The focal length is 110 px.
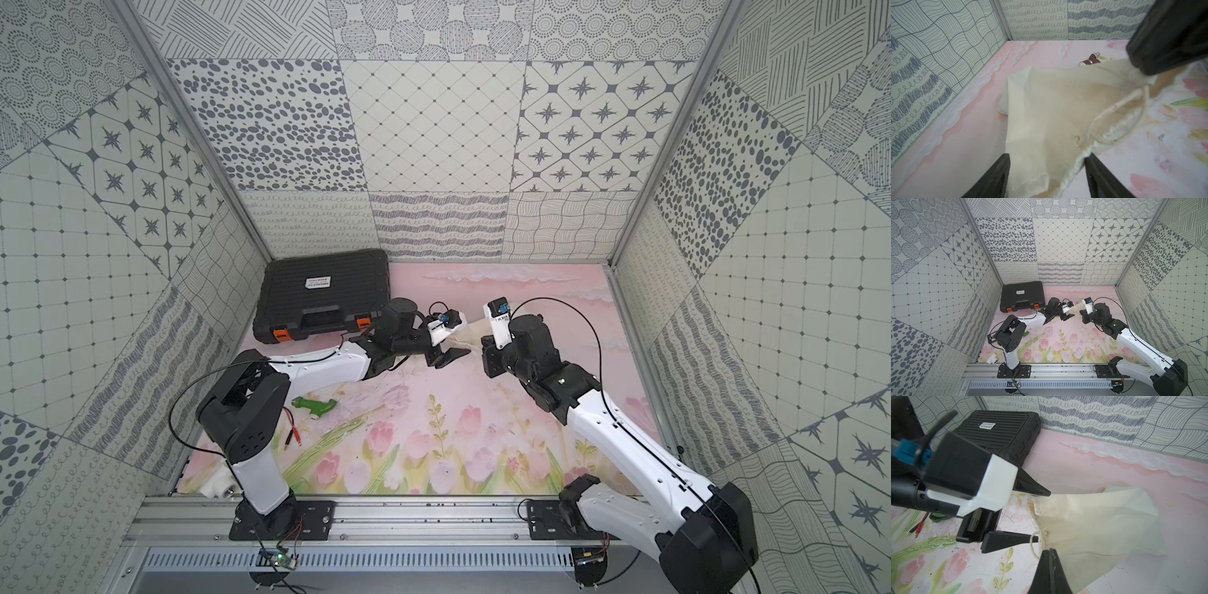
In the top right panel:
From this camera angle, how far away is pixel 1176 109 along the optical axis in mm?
243

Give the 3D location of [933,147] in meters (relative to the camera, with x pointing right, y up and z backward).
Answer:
(-0.292, -0.124, -0.284)

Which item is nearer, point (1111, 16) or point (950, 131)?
point (950, 131)

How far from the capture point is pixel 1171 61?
48 millimetres

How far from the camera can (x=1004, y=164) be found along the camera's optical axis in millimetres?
84

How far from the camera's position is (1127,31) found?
0.48 m

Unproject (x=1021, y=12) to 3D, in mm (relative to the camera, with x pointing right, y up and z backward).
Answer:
(-128, 384, -545)

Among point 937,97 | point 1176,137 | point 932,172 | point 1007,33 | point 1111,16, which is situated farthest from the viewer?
point 1007,33

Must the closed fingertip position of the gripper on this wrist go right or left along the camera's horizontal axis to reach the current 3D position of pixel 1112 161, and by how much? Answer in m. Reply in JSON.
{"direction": "right", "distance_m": 0.120}

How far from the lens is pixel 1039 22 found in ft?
1.82

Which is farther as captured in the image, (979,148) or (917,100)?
(917,100)

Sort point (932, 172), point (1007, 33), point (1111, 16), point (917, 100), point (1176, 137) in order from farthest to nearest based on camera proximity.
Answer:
1. point (1007, 33)
2. point (1111, 16)
3. point (917, 100)
4. point (932, 172)
5. point (1176, 137)

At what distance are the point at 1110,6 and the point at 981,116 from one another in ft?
1.93

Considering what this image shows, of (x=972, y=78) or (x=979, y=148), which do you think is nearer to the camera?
(x=979, y=148)

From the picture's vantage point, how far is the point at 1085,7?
45.5 centimetres

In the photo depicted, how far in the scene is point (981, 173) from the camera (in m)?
0.23

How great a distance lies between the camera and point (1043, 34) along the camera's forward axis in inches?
23.38

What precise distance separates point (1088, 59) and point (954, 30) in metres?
0.47

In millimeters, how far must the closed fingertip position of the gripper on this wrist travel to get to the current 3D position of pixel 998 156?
199

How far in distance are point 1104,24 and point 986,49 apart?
1.786ft

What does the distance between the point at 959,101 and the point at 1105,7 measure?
0.63 meters

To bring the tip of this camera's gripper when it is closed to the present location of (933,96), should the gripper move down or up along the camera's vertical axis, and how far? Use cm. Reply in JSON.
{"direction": "up", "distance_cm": 4.9}

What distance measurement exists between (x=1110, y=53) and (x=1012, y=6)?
0.49m

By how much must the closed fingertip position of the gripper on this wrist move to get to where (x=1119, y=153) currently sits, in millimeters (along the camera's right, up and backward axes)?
(137, -52, -116)

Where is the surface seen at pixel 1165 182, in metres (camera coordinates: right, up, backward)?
(0.189, -0.130, -0.178)

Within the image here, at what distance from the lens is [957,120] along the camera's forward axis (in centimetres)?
32.4

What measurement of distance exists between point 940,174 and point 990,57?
461 millimetres
